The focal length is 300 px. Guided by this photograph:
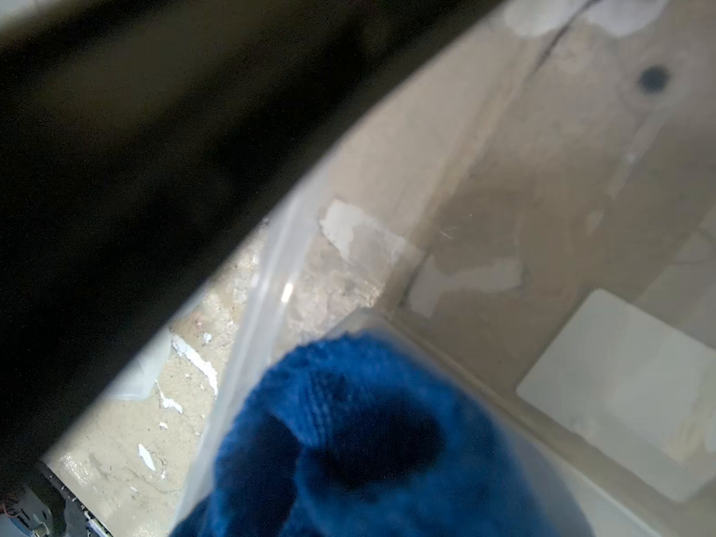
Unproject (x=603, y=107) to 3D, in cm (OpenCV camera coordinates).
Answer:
(5.3, -3.3, 6.2)

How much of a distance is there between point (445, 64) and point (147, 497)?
283mm

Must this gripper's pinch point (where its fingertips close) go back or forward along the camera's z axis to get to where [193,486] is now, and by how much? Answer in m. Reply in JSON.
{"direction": "forward", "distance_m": 0.083}

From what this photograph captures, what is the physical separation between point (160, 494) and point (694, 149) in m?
0.287

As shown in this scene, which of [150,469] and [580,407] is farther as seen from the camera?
[150,469]

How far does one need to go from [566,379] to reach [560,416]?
0.036 ft

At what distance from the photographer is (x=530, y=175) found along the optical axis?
0.233 ft

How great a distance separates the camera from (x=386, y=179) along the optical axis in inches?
3.41

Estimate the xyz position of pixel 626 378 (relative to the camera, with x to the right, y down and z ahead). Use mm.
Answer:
(68, 26, 72)

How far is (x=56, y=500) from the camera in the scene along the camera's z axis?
281mm

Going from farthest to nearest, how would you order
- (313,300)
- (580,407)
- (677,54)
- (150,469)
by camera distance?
(150,469) > (313,300) > (580,407) > (677,54)

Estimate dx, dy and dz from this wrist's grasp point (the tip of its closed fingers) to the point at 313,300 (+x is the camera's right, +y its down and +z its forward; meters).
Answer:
(-0.022, -0.040, 0.014)

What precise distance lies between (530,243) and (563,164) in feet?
0.061

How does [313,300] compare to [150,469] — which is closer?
[313,300]

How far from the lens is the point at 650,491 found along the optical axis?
0.250 feet

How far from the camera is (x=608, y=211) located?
2.60 inches

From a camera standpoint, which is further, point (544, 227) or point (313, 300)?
point (313, 300)

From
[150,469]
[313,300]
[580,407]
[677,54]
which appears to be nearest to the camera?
[677,54]

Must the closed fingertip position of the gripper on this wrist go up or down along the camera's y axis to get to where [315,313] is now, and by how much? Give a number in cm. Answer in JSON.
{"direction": "up", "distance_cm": 3.5}

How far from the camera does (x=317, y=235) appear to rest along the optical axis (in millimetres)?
101

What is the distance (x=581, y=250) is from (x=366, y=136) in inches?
2.47

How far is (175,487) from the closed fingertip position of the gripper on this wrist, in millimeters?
166

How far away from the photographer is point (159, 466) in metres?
0.190

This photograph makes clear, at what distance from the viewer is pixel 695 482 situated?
0.071 metres

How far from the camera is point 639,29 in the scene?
0.057 m

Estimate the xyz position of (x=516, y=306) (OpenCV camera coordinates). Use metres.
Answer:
(0.043, 0.010, 0.080)
